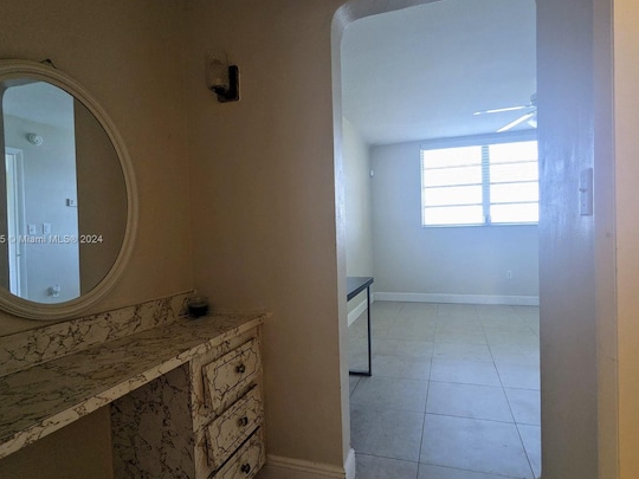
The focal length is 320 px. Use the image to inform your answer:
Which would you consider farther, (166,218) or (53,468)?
(166,218)

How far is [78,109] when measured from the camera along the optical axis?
1167 millimetres

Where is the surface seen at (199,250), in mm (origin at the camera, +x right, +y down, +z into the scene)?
(-589, 52, 1610)

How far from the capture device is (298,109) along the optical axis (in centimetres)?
141

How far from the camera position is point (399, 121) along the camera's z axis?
411 cm

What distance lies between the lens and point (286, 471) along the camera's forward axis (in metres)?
1.48

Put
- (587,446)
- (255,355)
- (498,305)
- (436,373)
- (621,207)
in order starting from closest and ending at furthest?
(621,207) → (587,446) → (255,355) → (436,373) → (498,305)

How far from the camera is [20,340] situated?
987 mm

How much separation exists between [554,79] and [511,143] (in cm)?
429

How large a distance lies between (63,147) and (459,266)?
501 centimetres

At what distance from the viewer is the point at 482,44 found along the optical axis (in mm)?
2330

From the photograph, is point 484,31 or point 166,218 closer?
point 166,218

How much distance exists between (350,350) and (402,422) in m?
1.31

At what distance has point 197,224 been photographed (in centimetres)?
161

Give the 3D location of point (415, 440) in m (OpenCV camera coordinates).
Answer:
(0.53, 1.11, 1.75)

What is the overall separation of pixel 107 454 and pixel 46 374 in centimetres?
50

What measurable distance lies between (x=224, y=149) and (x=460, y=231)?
4363 millimetres

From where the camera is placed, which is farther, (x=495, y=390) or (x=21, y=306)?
(x=495, y=390)

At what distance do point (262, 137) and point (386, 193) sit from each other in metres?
4.13

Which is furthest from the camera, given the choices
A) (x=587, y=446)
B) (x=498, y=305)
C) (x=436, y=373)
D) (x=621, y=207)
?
(x=498, y=305)

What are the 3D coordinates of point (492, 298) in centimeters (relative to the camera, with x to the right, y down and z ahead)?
(266, 90, 482)

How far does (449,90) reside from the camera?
315 centimetres

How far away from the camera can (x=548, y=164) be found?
1106 millimetres
